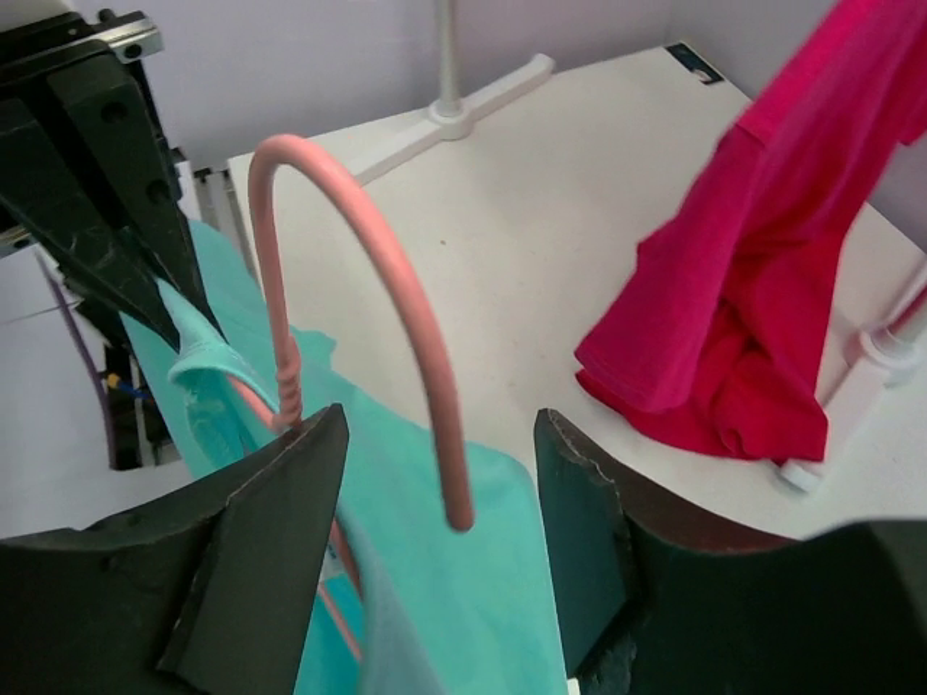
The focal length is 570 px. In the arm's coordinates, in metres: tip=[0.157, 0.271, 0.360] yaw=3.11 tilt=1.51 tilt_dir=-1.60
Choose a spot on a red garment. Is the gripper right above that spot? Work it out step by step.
Red garment: at (668, 348)
Spot straight below the gripper: (462, 635)
Error right in the image ≈ 0.131 m
Error up in the image ≈ 0.138 m
Image right, in the arm's axes = (cos(yaw), sin(yaw)) = (cos(3.11), sin(3.11)) = (-1.000, 0.032)
Image up, in the arm's axes = (-sin(yaw), cos(yaw)) = (-0.032, -1.000)
Move = error right × image right + error up × image up = 0.131 × (-1.000, 0.032) + 0.138 × (-0.032, -1.000) = (-0.135, -0.134) m
Target = tip + move = (0.157, 0.271) + (-0.135, -0.134) = (0.022, 0.137) m
Distance to move = √((-0.135)² + (-0.134)²) = 0.190 m
Lined up (within 0.02 m)? 0.190 ≥ 0.02, so no
